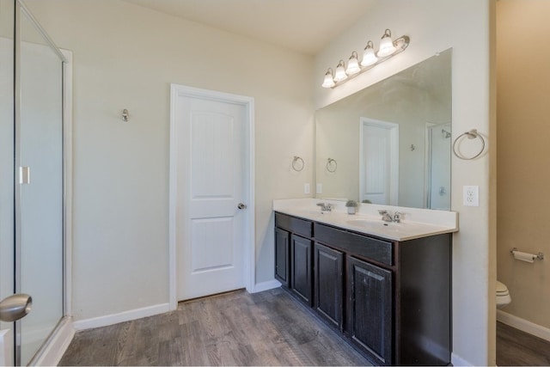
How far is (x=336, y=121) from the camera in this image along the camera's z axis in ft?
8.79

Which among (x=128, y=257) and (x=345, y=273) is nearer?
(x=345, y=273)

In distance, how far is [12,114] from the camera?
4.38 feet

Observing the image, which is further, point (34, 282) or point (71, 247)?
point (71, 247)

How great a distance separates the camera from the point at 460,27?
1.54 metres

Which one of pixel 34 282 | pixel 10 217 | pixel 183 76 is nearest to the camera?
pixel 10 217

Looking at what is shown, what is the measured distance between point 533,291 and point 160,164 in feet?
10.2

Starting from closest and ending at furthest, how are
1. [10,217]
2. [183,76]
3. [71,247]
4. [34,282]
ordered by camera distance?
[10,217]
[34,282]
[71,247]
[183,76]

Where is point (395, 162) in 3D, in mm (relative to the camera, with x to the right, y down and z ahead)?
(1016, -174, 2080)

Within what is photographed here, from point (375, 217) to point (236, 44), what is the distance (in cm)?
216

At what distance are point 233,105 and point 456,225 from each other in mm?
2167

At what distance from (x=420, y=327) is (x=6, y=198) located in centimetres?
237

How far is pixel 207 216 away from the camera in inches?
97.6

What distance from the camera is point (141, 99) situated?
212cm

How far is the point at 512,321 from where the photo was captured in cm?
193

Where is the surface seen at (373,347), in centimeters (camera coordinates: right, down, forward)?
(60, 99, 150)

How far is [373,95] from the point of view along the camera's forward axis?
2.23 meters

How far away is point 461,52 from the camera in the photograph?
1.54m

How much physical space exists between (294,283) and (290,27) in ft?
8.06

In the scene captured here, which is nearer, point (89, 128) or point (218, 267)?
point (89, 128)

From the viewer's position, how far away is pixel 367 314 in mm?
1540

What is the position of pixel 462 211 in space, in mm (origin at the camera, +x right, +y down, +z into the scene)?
(1161, 170, 1528)

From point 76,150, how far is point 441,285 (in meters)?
2.73
